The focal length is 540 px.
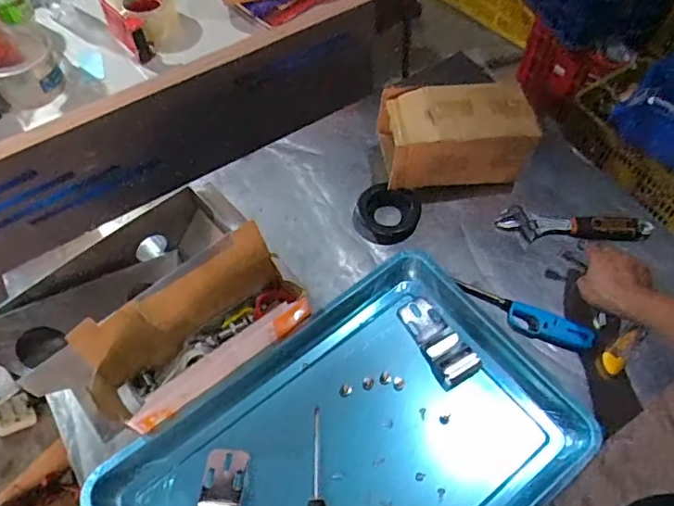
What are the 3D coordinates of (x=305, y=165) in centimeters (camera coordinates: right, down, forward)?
(-6.0, -16.7, 104.2)

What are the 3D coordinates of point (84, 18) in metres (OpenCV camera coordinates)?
(-0.498, -0.464, 1.082)

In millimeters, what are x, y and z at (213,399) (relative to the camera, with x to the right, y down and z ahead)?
(-172, 205, 761)

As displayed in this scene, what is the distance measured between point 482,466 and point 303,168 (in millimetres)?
603

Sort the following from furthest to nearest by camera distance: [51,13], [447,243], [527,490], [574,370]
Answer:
[51,13] > [447,243] > [574,370] > [527,490]

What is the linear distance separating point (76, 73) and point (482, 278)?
81.9 centimetres

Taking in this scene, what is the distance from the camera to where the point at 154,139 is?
3.482 feet

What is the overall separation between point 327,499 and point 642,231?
2.267ft

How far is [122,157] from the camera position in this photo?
1060 mm

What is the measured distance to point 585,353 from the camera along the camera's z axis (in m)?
0.828

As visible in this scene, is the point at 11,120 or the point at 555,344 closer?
the point at 555,344

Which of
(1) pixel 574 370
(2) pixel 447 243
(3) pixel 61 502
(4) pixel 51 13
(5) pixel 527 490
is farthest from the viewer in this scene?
(3) pixel 61 502

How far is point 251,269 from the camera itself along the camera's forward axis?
0.811 metres

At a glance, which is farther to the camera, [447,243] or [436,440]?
[447,243]

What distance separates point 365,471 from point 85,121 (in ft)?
2.482

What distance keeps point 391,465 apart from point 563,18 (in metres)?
2.069

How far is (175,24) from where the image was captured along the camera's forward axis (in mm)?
1068

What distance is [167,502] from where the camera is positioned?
718mm

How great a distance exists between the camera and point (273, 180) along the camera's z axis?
102.1 centimetres

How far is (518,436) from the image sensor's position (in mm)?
763

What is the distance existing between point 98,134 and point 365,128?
49.7 centimetres

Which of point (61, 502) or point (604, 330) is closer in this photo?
point (604, 330)

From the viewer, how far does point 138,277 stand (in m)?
0.856
